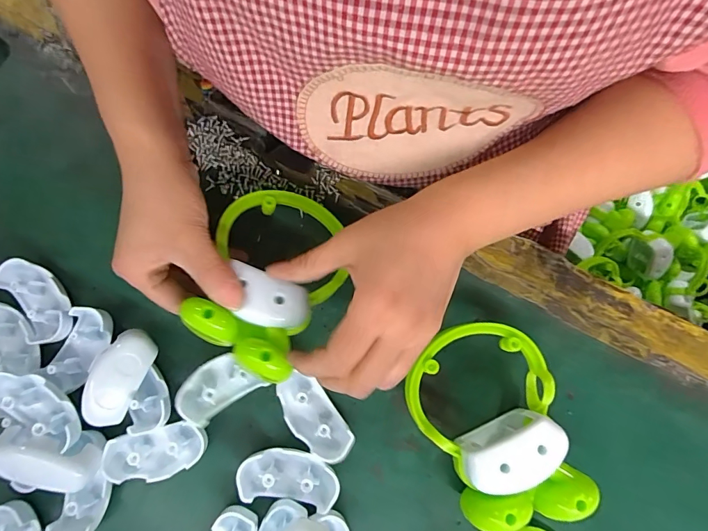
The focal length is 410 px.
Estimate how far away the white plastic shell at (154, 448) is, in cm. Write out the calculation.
Edge pixels: (101, 467), (207, 442)
Actual span ≈ 7.7 cm
Span in pixels = √((207 - 101)² + (467 - 442)²) = 109 px
Depth = focal length · actual span / span in pixels = 410 · 7.7 / 109 = 29.0 cm
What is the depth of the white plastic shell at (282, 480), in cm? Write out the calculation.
Edge pixels: (236, 474), (340, 487)
Actual span ≈ 7.4 cm
Span in pixels = √((340 - 236)² + (487 - 474)²) = 105 px
Depth = focal length · actual span / span in pixels = 410 · 7.4 / 105 = 28.9 cm
